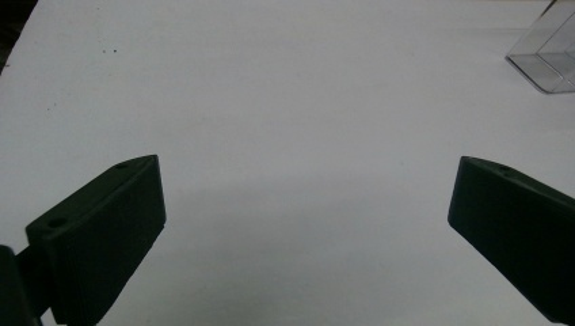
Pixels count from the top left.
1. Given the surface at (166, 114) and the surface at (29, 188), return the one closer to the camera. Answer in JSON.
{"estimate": "surface at (29, 188)"}
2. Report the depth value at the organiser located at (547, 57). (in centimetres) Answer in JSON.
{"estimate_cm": 26.3}
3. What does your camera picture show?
It shows an open pair of dark gripper fingers over a mostly bare, pale surface, with part of a clear container at the top right.
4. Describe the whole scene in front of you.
My two dark gripper fingers are open above a plain, pale surface, one at each side of the view. A clear, see-through container is partly visible in the top right corner. The space between the fingers is empty, apart from a couple of tiny dark specks on the surface further off to the upper left.
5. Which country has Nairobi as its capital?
Kenya
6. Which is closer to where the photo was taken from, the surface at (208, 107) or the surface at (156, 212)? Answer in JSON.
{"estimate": "surface at (156, 212)"}
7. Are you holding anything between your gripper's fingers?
No, nothing is held.
